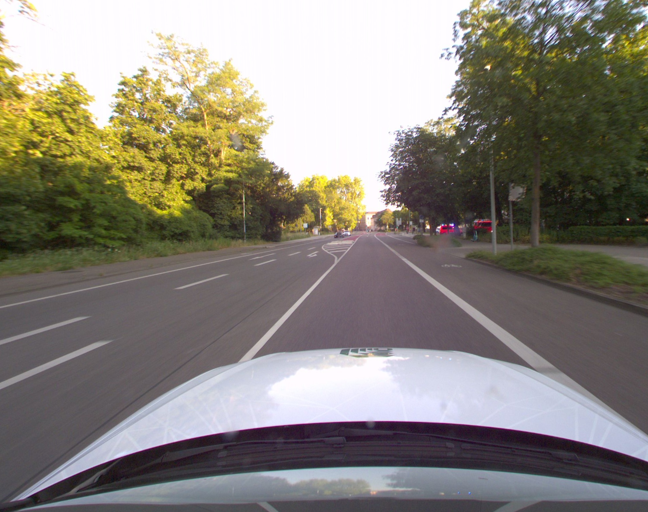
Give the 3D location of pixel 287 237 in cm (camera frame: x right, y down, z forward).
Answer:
(-583, -319, 5625)

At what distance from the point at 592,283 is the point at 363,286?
548 centimetres

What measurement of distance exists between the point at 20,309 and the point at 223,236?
28.4 metres

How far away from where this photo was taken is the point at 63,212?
825 inches

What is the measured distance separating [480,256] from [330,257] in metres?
7.70

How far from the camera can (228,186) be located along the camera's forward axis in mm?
35666

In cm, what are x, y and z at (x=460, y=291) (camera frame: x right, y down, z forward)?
(331, 85, 745)

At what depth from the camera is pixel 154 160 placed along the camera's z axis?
33347mm

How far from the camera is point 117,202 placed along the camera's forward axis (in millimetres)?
22579

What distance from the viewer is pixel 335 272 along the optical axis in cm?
1136

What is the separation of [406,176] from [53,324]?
27.4 metres

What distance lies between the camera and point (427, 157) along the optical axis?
28131 mm

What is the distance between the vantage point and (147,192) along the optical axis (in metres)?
31.2

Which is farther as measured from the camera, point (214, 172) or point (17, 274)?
point (214, 172)

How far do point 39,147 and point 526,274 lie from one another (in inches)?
1008

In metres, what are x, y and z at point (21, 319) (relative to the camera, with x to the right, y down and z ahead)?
(-5.81, 1.18, 7.18)

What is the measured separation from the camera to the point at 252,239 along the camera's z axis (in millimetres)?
40502

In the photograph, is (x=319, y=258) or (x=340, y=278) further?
(x=319, y=258)

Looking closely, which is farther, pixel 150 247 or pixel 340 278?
pixel 150 247

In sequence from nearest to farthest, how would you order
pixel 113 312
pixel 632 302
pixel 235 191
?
pixel 632 302 → pixel 113 312 → pixel 235 191

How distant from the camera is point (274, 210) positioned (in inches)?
1744

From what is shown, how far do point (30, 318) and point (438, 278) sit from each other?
31.3 feet

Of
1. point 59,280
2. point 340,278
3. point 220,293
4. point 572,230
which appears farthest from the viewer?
point 572,230
